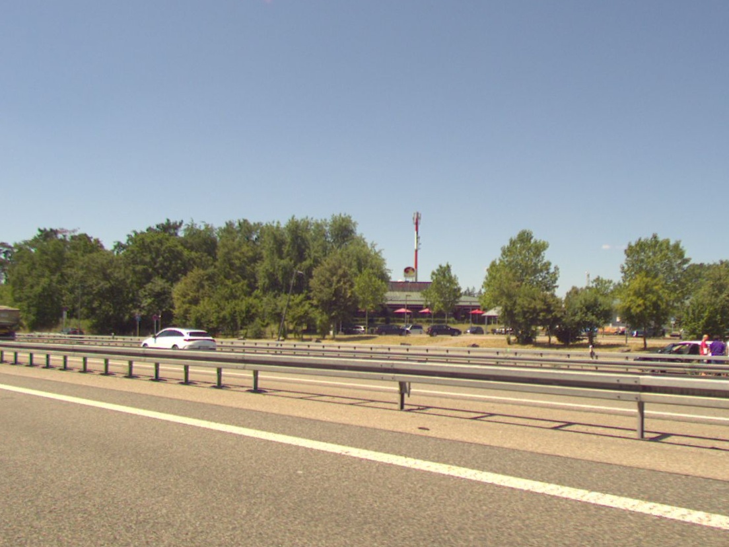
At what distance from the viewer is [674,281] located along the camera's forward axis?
219 feet

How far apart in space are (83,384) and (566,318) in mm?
37319

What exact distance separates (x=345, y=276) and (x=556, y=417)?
54.8m

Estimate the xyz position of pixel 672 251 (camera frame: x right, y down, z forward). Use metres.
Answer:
(31.41, -2.23, 65.52)

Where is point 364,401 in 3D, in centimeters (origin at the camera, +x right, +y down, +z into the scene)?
(1, 233, 1224)

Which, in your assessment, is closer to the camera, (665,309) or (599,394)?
(599,394)

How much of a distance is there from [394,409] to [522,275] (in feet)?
223

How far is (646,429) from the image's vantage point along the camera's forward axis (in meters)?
8.94

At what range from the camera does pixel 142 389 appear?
14539 mm

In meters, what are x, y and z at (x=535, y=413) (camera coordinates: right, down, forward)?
(2.84, 2.27, 10.69)

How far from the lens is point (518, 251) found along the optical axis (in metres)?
77.1

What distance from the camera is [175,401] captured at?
1210 cm

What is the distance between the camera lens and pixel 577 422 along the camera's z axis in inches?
374

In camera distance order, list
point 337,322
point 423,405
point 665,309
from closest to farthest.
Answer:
point 423,405
point 665,309
point 337,322

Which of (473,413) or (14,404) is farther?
(14,404)

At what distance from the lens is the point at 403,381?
10119 mm

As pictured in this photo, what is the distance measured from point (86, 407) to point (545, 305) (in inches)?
1536

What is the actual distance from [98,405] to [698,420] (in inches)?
400

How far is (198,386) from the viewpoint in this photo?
15496 mm

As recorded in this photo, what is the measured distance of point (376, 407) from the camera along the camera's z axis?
448 inches

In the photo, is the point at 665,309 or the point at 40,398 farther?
the point at 665,309

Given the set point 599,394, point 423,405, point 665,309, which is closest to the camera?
point 599,394

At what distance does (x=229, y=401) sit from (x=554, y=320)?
124 ft
